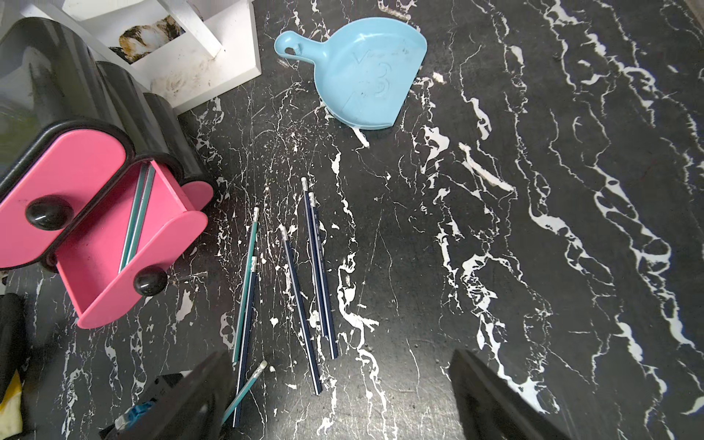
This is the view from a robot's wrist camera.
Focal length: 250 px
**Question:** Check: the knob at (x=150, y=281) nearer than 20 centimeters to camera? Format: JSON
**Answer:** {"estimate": false}

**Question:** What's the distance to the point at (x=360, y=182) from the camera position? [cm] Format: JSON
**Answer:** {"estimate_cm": 31.1}

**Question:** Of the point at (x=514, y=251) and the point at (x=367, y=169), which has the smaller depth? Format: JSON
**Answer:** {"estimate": "point at (x=514, y=251)"}

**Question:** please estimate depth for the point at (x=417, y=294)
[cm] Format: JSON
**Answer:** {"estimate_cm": 26.6}

